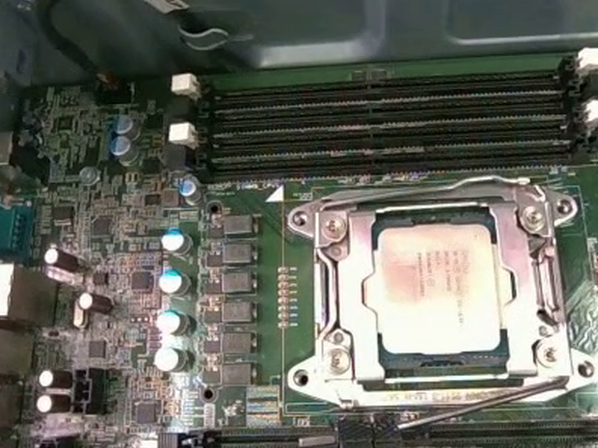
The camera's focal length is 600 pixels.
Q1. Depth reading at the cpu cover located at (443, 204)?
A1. approximately 20.7 cm

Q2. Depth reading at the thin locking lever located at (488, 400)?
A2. approximately 19.2 cm

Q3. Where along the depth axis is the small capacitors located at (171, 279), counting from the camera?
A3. approximately 21.1 cm

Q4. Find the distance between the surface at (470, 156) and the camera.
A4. approximately 21.4 cm

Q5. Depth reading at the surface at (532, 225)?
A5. approximately 20.1 cm

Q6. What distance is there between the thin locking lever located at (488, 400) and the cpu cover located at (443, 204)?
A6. approximately 6.7 cm

